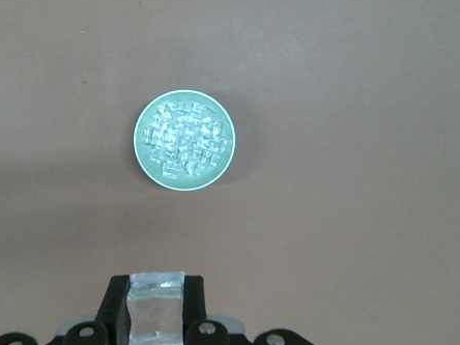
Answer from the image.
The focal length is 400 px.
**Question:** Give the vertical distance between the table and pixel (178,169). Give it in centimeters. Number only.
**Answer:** 2.4

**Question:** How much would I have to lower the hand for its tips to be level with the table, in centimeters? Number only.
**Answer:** 42.4

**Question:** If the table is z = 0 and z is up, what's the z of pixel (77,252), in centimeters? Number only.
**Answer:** 0.0

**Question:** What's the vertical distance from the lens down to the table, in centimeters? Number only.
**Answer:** 57.8

